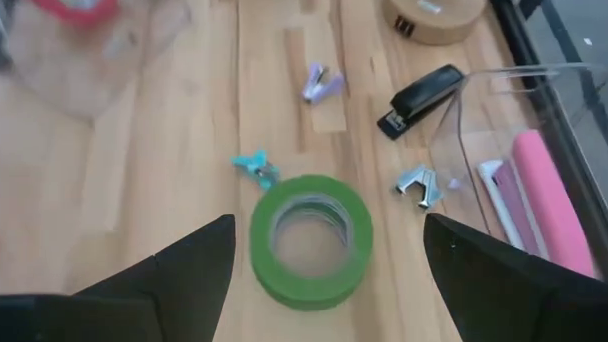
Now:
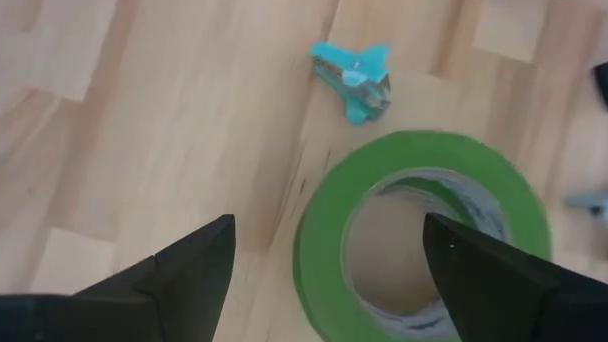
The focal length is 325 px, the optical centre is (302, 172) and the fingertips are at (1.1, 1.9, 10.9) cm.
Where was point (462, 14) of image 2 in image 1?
[304, 120]
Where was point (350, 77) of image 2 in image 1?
[251, 167]
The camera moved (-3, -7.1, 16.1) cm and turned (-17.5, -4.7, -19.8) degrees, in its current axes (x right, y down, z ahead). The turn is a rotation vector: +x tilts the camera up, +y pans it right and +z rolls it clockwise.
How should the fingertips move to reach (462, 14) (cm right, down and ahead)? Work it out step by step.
Match in image 1: (304, 120)
Lens distortion: small
With the camera's turn undone = (304, 120) rotated by (17.5, 4.7, 19.8) degrees = (370, 20)
Disparity in x = 370 - 462 = -92 px
Pixels from centre = 370 - 302 = 68 px
Depth = (focal length * move right - pixels from centre * move ahead) / disparity = (325 * (-3) - 68 * 16.1) / (-92) = (-975 - 1094.8) / (-92) = -2069.8 / (-92) = 22.5 cm
Right of the camera: about 11.2 cm
Down from the camera: about -11.0 cm
Offset = (right, down, depth) - fingertips = (11.2, -11.0, 22.5) - (1.1, 1.9, 10.9) = (10.1, -12.9, 11.6) cm
If I closed now, would that point be between the fingertips? no
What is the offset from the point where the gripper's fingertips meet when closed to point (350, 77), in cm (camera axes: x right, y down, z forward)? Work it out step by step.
Match in image 1: (251, 167)
Lens distortion: small
With the camera's turn undone = (251, 167) rotated by (17.5, 4.7, 19.8) degrees = (298, 53)
Disparity in x = 298 - 350 = -52 px
Pixels from centre = 298 - 302 = -4 px
Depth = (focal length * move right - pixels from centre * move ahead) / disparity = (325 * (-3) - (-4) * 16.1) / (-52) = (-975 - (-64.4)) / (-52) = -910.6 / (-52) = 17.5 cm
Right of the camera = (x - centre x) * depth / focal length = (350 - 302) * 17.5 / 325 = 2.6 cm
Down from the camera = (y - centre y) * depth / focal length = (77 - 172) * 17.5 / 325 = -5.1 cm
Offset = (right, down, depth) - fingertips = (2.6, -5.1, 17.5) - (1.1, 1.9, 10.9) = (1.5, -7.0, 6.6) cm
If I closed now, would that point be between the fingertips? no
